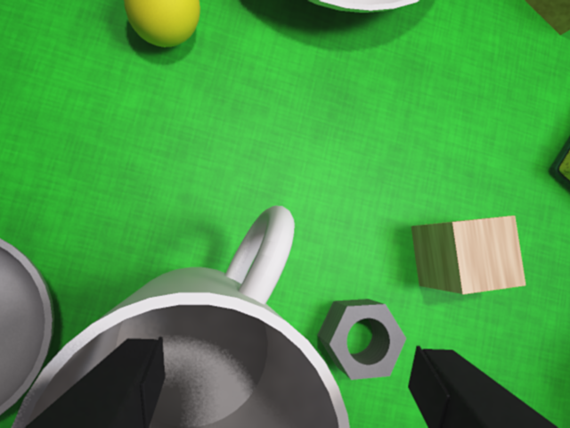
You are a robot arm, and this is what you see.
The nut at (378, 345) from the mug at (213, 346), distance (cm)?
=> 9.5
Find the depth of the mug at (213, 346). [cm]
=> 19.6
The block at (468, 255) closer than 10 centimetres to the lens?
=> no
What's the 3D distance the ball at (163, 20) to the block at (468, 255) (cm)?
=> 19.9
